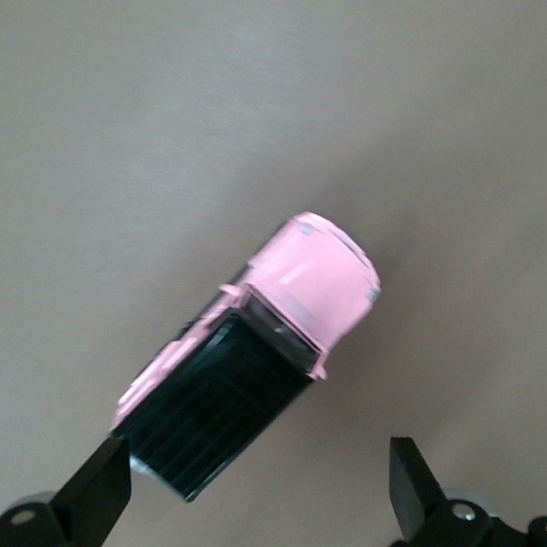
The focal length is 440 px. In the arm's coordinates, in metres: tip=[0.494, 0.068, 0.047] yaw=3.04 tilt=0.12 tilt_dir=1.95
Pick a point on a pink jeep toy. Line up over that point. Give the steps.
Pink jeep toy: at (252, 369)
Going straight down, the gripper lands at: (260, 433)
Offset right in the picture ≈ -0.003 m
Offset up in the picture ≈ 0.026 m
Picture right, in the arm's axes = (cos(yaw), sin(yaw)) = (cos(3.04), sin(3.04)) = (-0.995, 0.101)
Picture up, in the arm's axes = (-sin(yaw), cos(yaw)) = (-0.101, -0.995)
Move = offset right × picture right + offset up × picture up = -0.003 × (-0.995, 0.101) + 0.026 × (-0.101, -0.995) = (0.000, -0.026) m
New position = tip + move = (0.494, 0.068) + (0.000, -0.026) = (0.494, 0.042) m
Length of the move = √(0.000² + (-0.026)²) = 0.026 m
Already lined up (within 0.02 m)? 0.026 ≥ 0.02, so no
